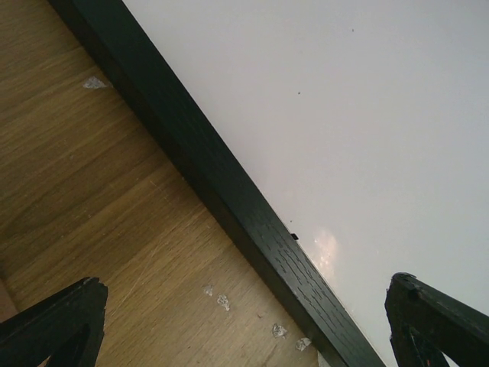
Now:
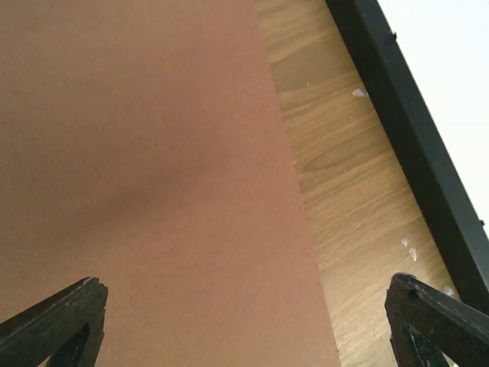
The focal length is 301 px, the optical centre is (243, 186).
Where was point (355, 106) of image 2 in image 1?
[92, 107]
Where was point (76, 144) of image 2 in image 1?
out of view
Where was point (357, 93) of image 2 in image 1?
[92, 85]
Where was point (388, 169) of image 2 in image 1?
[166, 193]
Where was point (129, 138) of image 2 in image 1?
out of view
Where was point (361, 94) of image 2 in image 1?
[101, 85]
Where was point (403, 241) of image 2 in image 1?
[207, 290]
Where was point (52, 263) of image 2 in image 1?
out of view
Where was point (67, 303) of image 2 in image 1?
on the gripper
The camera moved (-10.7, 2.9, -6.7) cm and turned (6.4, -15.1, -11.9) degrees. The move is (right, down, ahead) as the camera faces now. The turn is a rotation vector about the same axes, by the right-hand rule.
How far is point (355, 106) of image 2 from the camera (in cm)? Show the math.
In image 1: (92, 107)
Lens distortion: small
Without the rotation = (92, 107) rotated by (-6.4, 15.1, 11.9) degrees = (197, 128)
Shift in x = 197 - 355 = -158 px
Pixels from centre = 197 - 243 = -46 px
Depth = (focal length × move right - pixels from centre × move ahead) / shift = (301 × (-10.7) - (-46) × (-6.7)) / (-158) = (-3220.7 - 308.2) / (-158) = -3528.9 / (-158) = 22.3 cm
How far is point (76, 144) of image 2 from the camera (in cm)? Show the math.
In image 1: out of view, so can't triangulate
Estimated depth ≈ 17.9 cm
